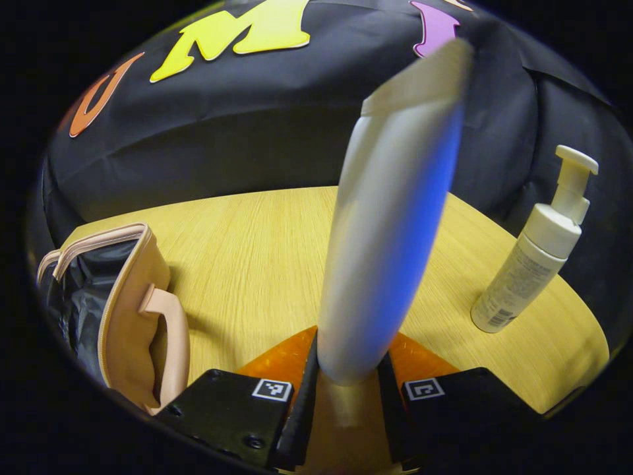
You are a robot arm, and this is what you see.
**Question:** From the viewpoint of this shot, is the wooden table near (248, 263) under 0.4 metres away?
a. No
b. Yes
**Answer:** b. Yes

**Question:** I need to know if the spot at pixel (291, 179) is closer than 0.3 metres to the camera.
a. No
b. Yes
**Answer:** a. No

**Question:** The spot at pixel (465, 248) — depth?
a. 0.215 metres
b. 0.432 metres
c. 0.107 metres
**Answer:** a. 0.215 metres

